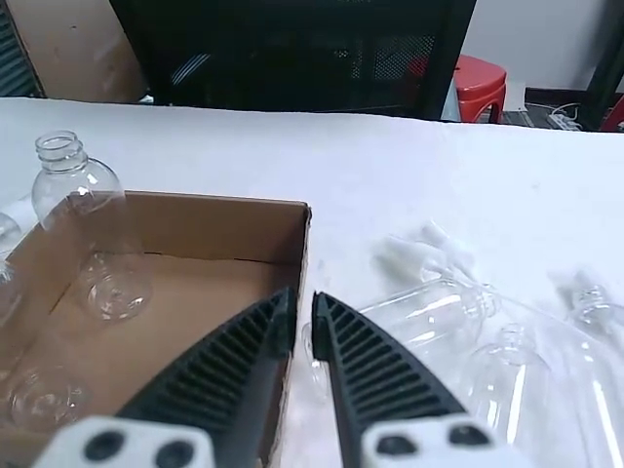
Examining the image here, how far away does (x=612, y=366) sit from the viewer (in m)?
0.250

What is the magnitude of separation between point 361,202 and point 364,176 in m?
0.038

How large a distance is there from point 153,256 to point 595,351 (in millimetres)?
289

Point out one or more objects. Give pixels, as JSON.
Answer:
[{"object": "red stool", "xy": [468, 79]}]

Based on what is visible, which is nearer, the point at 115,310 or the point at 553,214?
the point at 115,310

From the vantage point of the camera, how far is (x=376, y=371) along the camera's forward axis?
0.315 feet

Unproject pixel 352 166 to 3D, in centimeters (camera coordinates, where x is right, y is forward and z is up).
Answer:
(4.3, 40.7, 5.7)

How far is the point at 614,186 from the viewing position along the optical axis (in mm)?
382

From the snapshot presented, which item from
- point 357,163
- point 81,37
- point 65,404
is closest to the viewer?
point 65,404

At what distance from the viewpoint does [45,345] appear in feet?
0.862

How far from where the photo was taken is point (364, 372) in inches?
3.78

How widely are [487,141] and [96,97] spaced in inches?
35.90

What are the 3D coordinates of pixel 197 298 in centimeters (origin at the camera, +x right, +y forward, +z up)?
(-6.9, 28.0, -4.5)

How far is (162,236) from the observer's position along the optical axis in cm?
30.8

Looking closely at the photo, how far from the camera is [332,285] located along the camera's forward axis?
0.295m

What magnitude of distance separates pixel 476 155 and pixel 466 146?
1.6cm

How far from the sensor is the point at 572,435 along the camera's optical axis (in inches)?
8.71

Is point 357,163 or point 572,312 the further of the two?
point 357,163
